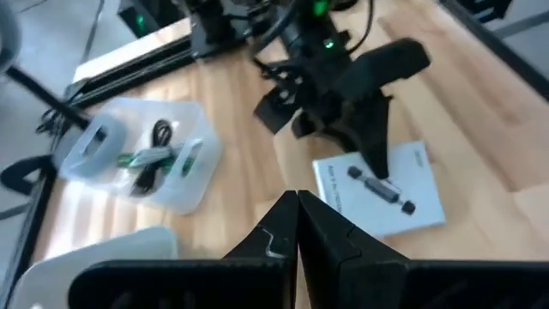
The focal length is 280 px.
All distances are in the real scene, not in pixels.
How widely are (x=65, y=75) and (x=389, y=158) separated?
10.646ft

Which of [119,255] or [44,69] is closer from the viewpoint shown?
[119,255]

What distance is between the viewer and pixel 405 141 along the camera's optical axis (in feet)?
1.10

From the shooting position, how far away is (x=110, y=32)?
9.133 ft

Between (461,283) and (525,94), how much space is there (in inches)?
15.69

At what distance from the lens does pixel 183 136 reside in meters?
0.42

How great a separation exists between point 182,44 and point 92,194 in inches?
13.23

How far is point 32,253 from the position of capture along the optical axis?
422mm

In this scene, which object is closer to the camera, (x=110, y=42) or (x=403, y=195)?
(x=403, y=195)

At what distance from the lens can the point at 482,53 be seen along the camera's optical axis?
36.5 cm

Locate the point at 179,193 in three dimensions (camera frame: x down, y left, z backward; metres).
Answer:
(0.045, 0.118, -0.338)

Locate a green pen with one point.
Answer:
(126, 160)

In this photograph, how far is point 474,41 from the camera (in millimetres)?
379

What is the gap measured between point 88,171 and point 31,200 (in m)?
0.15

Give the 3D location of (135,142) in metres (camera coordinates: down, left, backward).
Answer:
(-0.025, 0.243, -0.475)

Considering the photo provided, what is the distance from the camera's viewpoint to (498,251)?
25.3cm

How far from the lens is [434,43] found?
39.9cm

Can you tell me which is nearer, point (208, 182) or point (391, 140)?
point (391, 140)
